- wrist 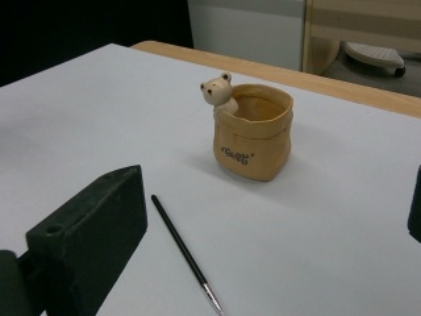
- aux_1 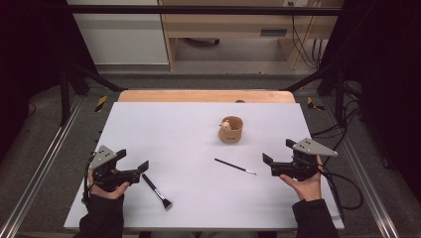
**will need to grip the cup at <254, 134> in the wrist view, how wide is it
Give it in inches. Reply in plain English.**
2.9 inches

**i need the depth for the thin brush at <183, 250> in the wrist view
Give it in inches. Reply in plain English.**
It's about 9.5 inches away.

